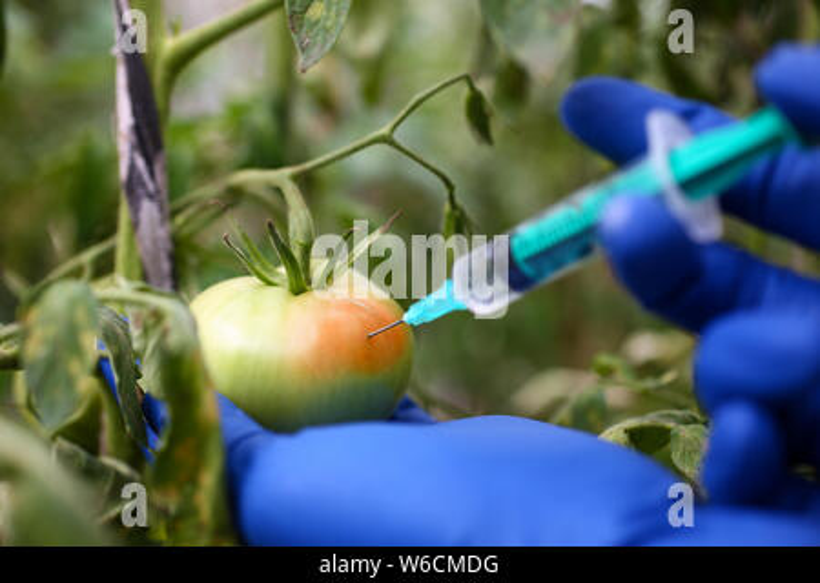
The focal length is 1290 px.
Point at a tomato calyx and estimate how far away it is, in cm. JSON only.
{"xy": [294, 259], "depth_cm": 37.3}
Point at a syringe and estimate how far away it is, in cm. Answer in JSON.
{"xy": [585, 206], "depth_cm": 33.0}
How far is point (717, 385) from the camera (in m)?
0.308
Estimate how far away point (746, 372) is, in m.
0.303
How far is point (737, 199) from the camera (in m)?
0.337
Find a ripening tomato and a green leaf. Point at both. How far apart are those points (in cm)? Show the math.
Ripening tomato: at (303, 352), depth ≈ 36.1 cm
Green leaf: at (184, 427), depth ≈ 31.1 cm
Difference across the image ≈ 2.9 cm
Depth difference = 36.1 - 31.1 = 5.0 cm
Total distance = √(difference across the image² + depth difference²) = √(2.9² + 5.0²) = 5.8 cm
